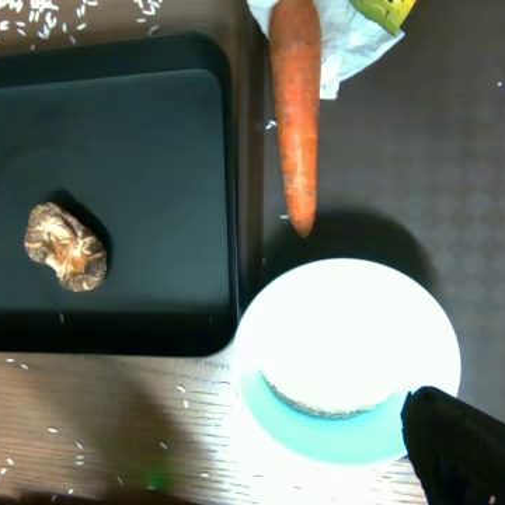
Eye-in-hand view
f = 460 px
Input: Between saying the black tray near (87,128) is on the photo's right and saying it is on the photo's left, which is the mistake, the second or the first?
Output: The first.
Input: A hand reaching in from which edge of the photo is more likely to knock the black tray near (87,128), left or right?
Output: Left.
